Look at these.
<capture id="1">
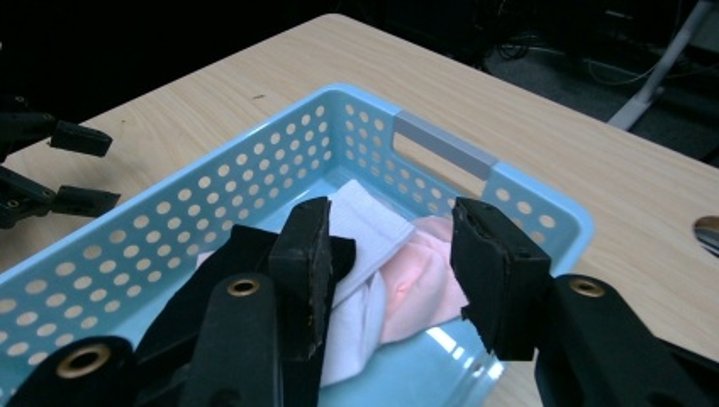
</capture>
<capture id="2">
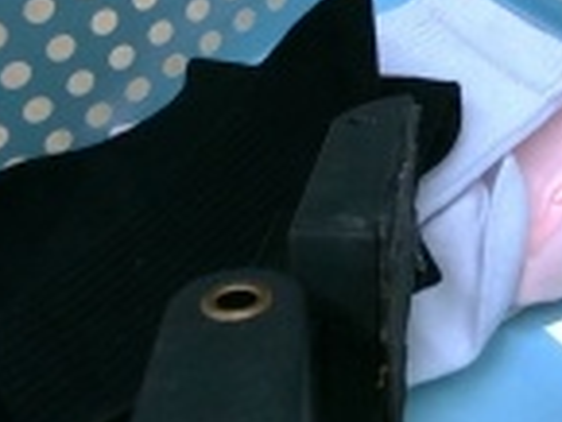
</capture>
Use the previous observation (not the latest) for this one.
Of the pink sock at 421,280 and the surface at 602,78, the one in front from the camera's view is the pink sock at 421,280.
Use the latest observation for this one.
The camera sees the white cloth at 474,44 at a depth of 27 cm.
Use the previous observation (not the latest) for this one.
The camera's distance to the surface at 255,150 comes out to 26 cm.
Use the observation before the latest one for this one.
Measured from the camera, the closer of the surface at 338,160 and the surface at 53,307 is the surface at 53,307.
